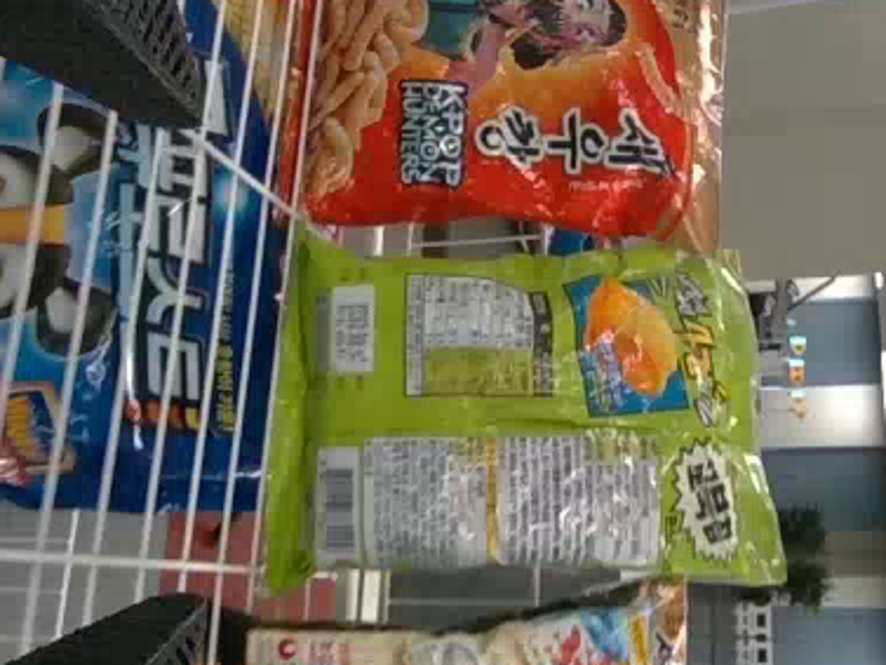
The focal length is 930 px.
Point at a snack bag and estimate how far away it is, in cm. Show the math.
Position in the image: (511, 78)
Endpoints: (301, 72), (721, 101)
Apparent size = sqrt((721 - 301)^2 + (101 - 72)^2) = 421 px
Actual size ≈ 20.5 cm
Distance from the camera = focal length * actual size / apparent size = 930 * 20.5 / 421 = 45.3 cm
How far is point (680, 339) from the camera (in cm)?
43.3
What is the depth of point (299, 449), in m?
0.397
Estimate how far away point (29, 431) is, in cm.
39.4
